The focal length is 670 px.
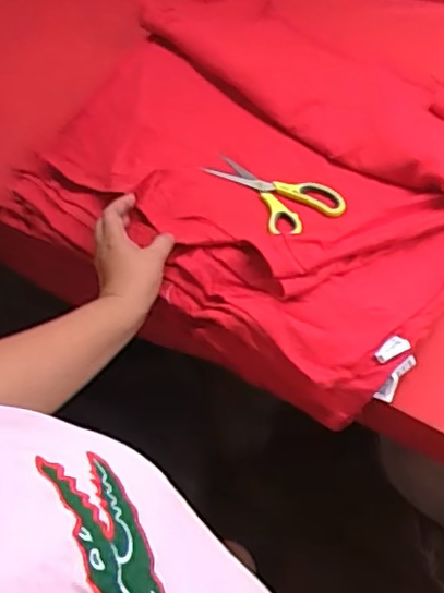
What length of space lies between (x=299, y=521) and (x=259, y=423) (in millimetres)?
238

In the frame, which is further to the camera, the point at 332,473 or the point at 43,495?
the point at 332,473

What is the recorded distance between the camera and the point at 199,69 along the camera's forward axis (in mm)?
948

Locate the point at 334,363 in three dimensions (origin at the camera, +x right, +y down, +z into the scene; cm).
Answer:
(11.5, 6.9, 68.7)

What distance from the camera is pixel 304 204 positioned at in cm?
81.9

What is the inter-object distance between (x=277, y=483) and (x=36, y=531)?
1349 millimetres

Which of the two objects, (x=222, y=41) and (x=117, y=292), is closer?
(x=117, y=292)

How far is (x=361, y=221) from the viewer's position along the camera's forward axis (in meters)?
0.753

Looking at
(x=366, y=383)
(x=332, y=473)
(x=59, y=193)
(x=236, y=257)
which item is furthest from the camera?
(x=332, y=473)

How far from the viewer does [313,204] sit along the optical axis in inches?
32.17

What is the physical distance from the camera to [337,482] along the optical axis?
1.516 m

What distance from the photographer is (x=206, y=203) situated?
0.824 metres

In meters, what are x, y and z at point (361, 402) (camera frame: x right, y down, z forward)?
(0.143, 0.109, 0.685)

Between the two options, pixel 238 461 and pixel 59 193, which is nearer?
pixel 59 193

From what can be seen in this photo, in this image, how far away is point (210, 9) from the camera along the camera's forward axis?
38.05 inches

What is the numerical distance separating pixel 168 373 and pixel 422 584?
28.95 inches

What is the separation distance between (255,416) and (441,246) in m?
0.954

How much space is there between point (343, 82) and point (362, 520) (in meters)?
0.980

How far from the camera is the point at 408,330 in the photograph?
70.8cm

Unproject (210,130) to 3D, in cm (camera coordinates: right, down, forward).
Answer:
(-1.6, -22.0, 88.6)

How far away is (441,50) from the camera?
935mm

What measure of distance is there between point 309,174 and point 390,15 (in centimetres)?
36.1

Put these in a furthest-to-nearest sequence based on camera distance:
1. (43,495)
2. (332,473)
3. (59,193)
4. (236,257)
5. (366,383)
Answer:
(332,473), (59,193), (236,257), (366,383), (43,495)
